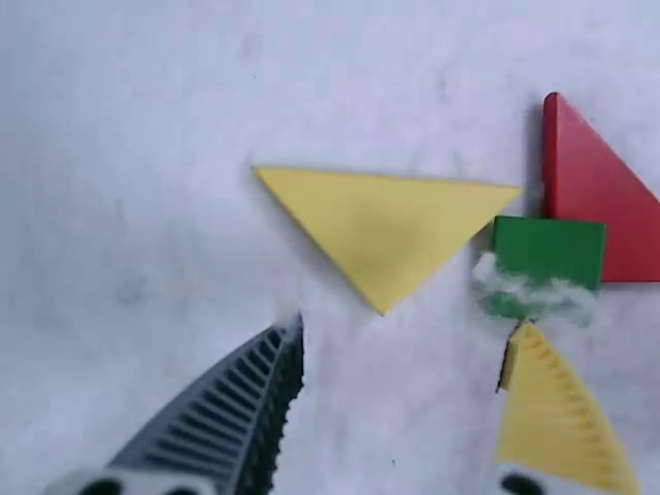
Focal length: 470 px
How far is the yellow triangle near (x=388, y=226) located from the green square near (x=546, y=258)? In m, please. Estimated: 0.050 m.
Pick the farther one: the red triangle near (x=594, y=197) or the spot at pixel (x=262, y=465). Probably the red triangle near (x=594, y=197).
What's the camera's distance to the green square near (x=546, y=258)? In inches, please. I'd estimate 5.8 in.
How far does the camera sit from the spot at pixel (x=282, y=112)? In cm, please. The spot at pixel (x=282, y=112) sits about 15.1 cm away.
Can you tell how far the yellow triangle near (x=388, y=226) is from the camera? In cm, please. I'd estimate 14.6 cm.
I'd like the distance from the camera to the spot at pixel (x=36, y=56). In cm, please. Around 14.5 cm.
